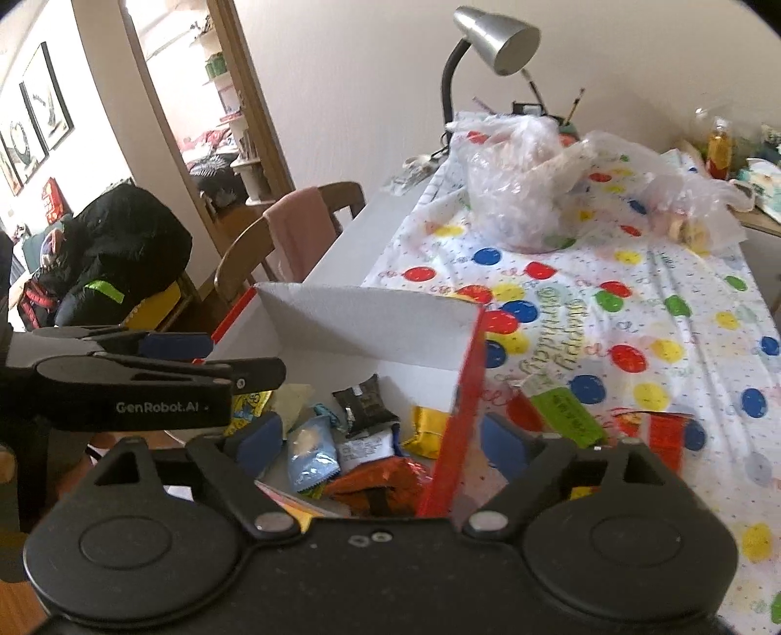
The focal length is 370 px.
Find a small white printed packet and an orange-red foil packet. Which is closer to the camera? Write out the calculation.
Small white printed packet: at (366, 450), depth ≈ 34.5 cm
Orange-red foil packet: at (378, 483), depth ≈ 25.7 cm
Comparison: 25.7 < 34.5
Closer to the camera: orange-red foil packet
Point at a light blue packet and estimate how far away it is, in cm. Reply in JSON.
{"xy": [310, 452], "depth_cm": 34.2}
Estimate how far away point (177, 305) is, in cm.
181.2
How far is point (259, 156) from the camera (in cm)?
253.1
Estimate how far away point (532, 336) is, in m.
0.42
